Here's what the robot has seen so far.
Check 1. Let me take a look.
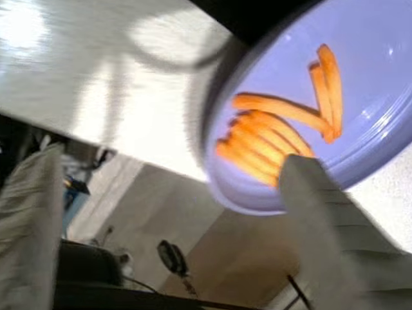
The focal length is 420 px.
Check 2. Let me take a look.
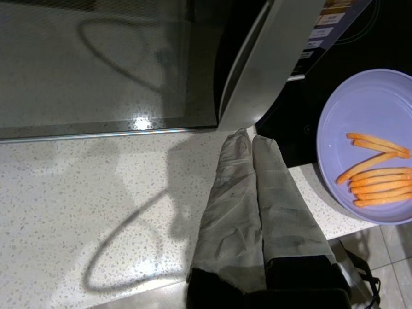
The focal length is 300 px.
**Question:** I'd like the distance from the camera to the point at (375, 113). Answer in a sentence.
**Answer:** The depth of the point at (375, 113) is 39.6 centimeters.

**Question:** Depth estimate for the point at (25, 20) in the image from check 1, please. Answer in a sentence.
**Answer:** The point at (25, 20) in the image from check 1 appears at a camera distance of 20.5 centimeters.

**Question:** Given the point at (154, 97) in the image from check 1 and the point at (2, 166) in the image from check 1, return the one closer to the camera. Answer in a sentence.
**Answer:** The nearer to the camera, of the point at (154, 97) in the image from check 1 and the point at (2, 166) in the image from check 1, is the point at (154, 97) in the image from check 1.

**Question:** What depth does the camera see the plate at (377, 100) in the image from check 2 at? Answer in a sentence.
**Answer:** The plate at (377, 100) in the image from check 2 has a depth from the camera of 39.6 centimeters.

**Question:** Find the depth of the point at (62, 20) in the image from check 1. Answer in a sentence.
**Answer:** The distance from the camera to the point at (62, 20) in the image from check 1 is 21.4 centimeters.

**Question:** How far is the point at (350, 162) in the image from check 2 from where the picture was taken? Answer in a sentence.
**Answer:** The distance between the lens and the point at (350, 162) in the image from check 2 is 38.2 centimeters.

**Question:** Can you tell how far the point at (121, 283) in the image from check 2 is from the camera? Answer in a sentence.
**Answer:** The camera is separated from the point at (121, 283) in the image from check 2 by 34.2 centimeters.

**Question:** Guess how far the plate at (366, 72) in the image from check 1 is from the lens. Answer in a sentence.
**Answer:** From where the picture was taken, the plate at (366, 72) in the image from check 1 is about 33.8 centimeters away.

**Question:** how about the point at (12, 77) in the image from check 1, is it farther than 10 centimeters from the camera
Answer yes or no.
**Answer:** Yes

